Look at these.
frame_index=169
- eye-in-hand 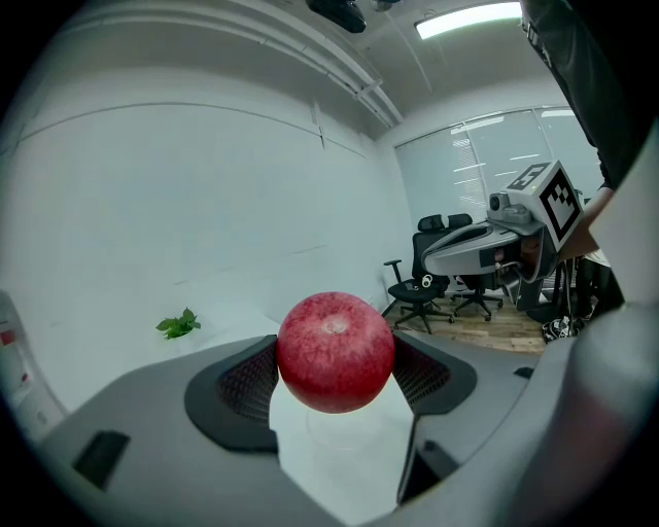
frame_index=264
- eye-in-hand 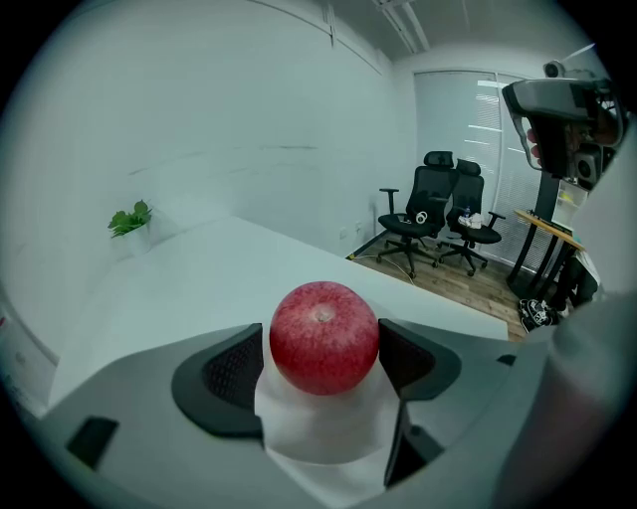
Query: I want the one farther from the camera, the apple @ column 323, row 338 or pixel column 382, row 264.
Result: Pixel column 382, row 264.
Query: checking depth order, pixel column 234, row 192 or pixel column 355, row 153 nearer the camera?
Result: Pixel column 234, row 192.
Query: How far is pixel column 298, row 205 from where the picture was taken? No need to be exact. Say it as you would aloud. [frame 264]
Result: Nine hundred seven millimetres.
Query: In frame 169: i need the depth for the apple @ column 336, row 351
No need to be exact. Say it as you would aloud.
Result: Sixty-one millimetres.
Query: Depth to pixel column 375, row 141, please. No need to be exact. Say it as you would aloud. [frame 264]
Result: One thousand two hundred thirty-seven millimetres.
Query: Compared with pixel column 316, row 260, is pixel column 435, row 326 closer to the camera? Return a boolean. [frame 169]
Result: False
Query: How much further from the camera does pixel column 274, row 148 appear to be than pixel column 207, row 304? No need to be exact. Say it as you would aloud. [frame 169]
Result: Two hundred seventy millimetres.
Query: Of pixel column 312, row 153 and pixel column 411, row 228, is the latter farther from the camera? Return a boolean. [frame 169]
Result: True
